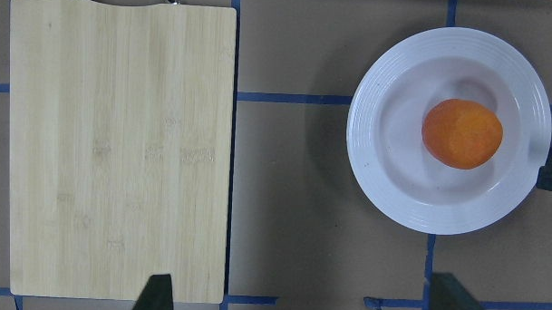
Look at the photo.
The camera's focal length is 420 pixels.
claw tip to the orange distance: 31.3 cm
